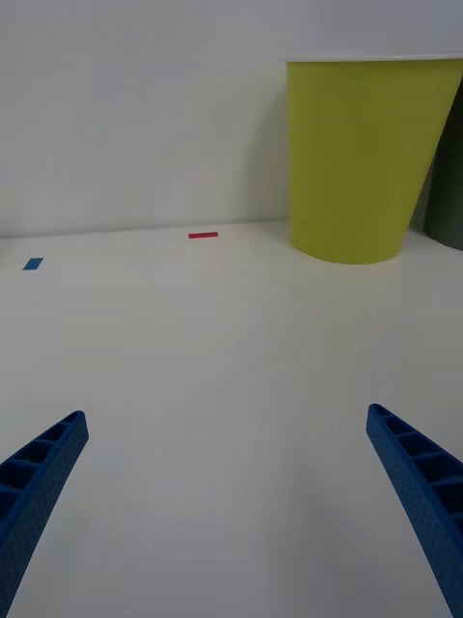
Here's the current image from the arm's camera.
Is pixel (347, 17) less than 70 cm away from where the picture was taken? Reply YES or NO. YES.
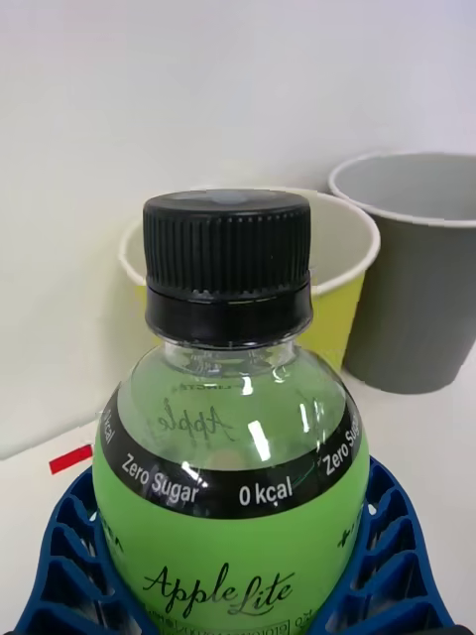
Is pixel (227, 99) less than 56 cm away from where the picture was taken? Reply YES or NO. YES.
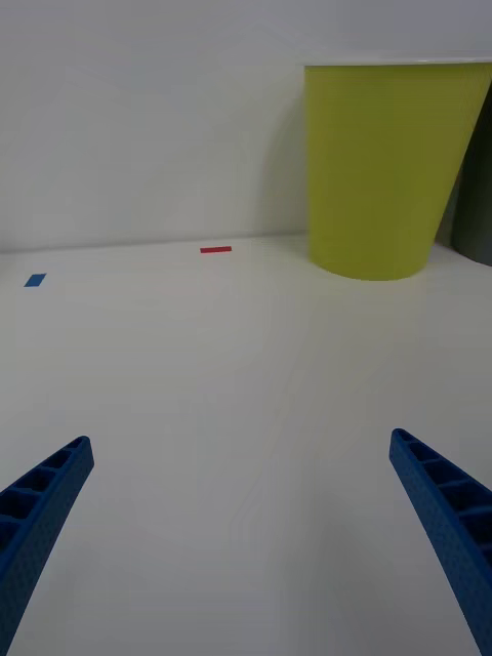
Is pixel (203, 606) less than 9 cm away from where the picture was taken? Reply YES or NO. NO.
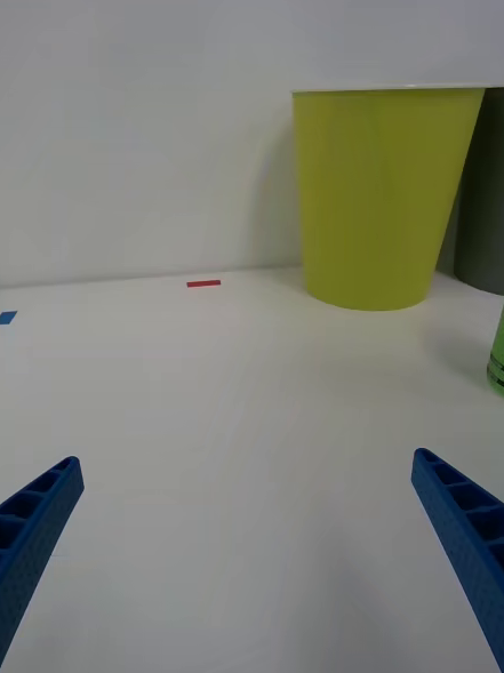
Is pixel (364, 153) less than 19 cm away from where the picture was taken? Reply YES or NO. NO.
